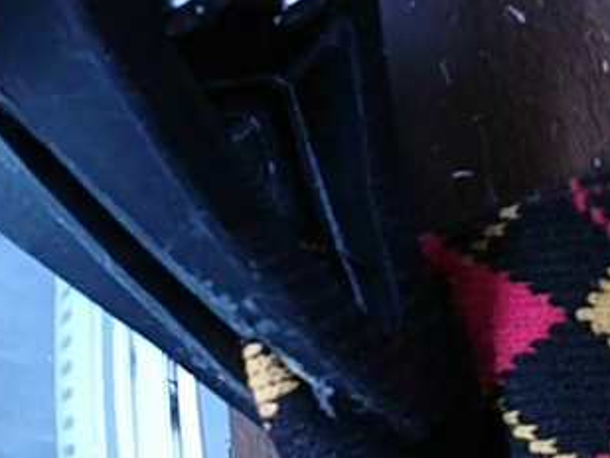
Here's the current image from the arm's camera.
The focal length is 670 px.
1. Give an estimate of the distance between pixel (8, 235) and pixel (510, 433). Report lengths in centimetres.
Roughly 7.4 cm.
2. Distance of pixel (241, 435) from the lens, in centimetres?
The depth is 15.5 cm.
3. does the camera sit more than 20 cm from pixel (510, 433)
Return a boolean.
False
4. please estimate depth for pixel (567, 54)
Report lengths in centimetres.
I'd estimate 9.5 cm.
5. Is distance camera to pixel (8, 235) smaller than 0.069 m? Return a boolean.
False
